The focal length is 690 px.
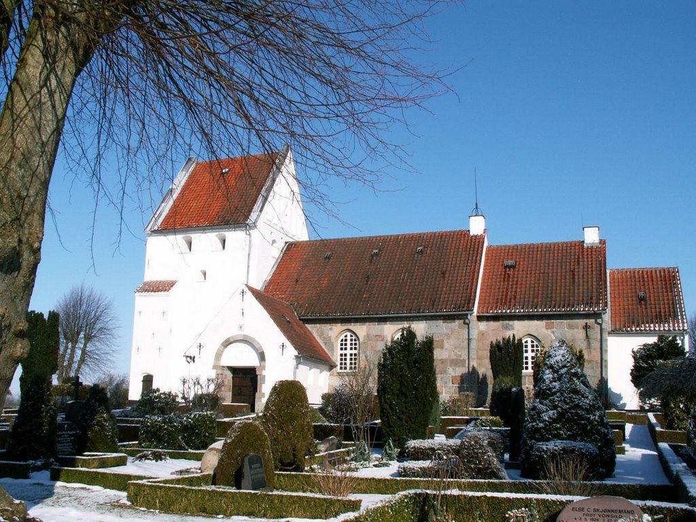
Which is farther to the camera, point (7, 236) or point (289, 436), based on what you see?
point (289, 436)

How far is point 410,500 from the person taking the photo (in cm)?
847

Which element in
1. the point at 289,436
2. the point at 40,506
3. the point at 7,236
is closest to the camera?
the point at 7,236

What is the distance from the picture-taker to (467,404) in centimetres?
2306

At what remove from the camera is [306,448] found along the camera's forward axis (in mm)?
12547

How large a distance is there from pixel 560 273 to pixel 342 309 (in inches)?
331

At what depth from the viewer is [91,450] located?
46.1 feet

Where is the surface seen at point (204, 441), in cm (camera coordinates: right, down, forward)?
(-340, 427, 1644)

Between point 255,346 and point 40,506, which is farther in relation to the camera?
point 255,346

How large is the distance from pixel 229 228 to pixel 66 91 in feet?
77.2

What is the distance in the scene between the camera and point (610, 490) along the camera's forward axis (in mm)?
9422

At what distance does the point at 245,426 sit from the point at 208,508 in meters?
1.47

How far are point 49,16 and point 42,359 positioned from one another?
2957cm

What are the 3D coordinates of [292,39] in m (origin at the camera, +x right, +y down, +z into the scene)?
(-0.48, -1.91, 5.99)

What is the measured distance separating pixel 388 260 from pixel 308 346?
5.70m

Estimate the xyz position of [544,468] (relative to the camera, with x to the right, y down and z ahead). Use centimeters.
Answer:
(311, 329, 1099)

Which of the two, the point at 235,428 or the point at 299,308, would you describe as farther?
the point at 299,308

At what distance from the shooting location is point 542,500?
8.12 meters

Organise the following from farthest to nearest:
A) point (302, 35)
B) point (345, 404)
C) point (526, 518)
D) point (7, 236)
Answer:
point (345, 404) > point (526, 518) > point (302, 35) > point (7, 236)

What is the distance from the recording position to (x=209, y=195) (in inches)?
1203

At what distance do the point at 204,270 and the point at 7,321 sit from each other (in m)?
24.3

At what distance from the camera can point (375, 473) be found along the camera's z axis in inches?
492

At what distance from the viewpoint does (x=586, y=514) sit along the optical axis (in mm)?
7223
